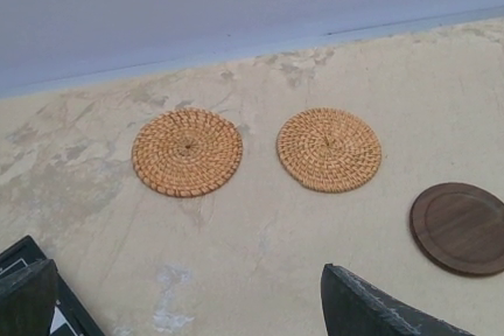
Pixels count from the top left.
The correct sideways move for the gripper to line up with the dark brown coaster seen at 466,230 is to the right.
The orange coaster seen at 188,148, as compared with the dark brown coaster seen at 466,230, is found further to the left in the image.
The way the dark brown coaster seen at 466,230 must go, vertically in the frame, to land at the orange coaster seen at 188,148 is up.
